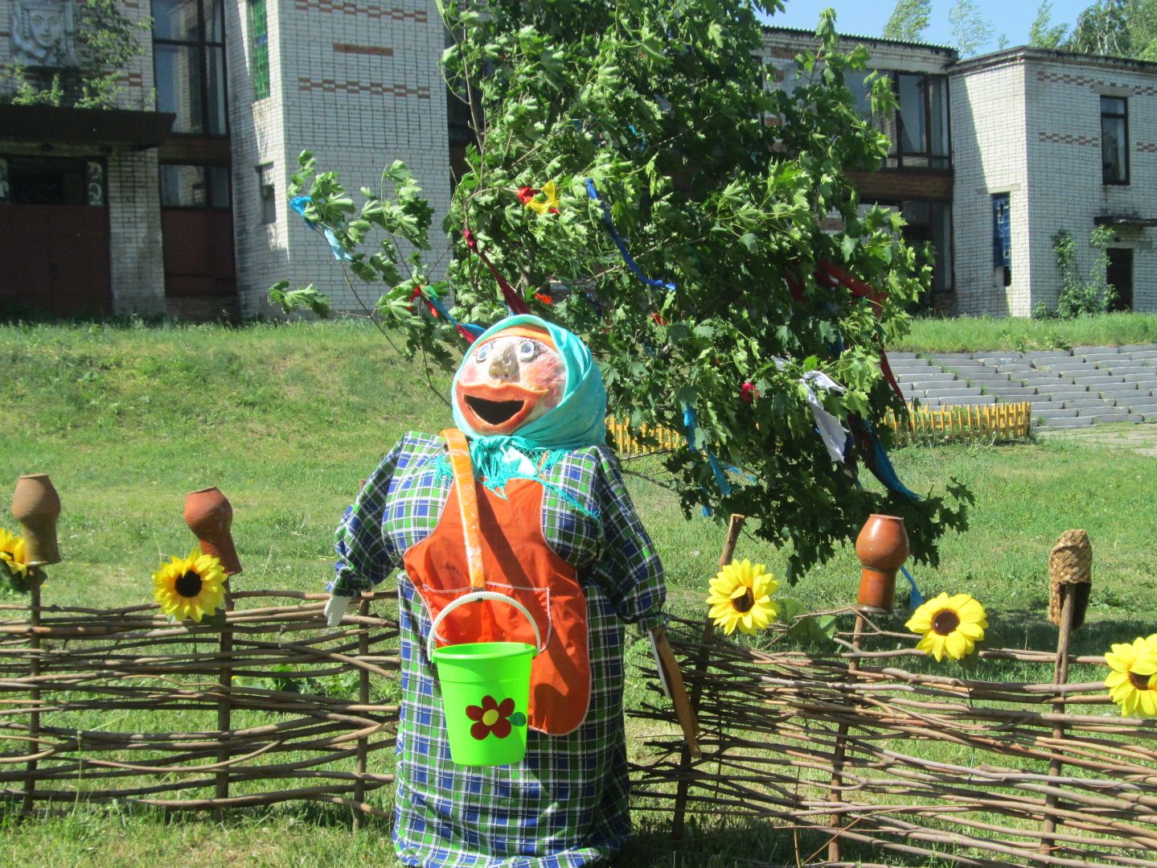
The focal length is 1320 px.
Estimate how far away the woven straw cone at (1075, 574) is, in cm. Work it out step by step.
Endpoints: (1072, 529), (1072, 630)
Actual size ≈ 28.5 cm
Apparent size = 630 − 529 = 101 px
Depth = focal length × actual size ÷ apparent size = 1320 × 28.5 ÷ 101 = 372.5 cm
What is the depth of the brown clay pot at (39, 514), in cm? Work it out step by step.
Endpoints: (36, 473), (35, 565)
Actual size ≈ 31.9 cm
Apparent size = √((36 − 35)² + (565 − 473)²) = 92 px
Depth = focal length × actual size ÷ apparent size = 1320 × 31.9 ÷ 92 = 457.7 cm
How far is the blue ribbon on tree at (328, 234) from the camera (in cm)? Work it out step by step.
Endpoints: (295, 196), (351, 260)
Actual size ≈ 38.4 cm
Apparent size = √((351 − 295)² + (260 − 196)²) = 85 px
Depth = focal length × actual size ÷ apparent size = 1320 × 38.4 ÷ 85 = 596.3 cm
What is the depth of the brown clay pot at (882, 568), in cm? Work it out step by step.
Endpoints: (888, 515), (871, 608)
Actual size ≈ 29.7 cm
Apparent size = √((888 − 871)² + (608 − 515)²) = 95 px
Depth = focal length × actual size ÷ apparent size = 1320 × 29.7 ÷ 95 = 412.7 cm
